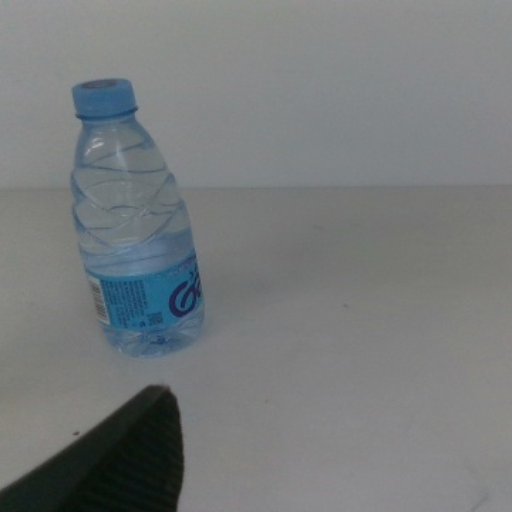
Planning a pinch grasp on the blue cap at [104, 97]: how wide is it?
2.1 cm
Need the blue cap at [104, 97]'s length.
3.0 cm
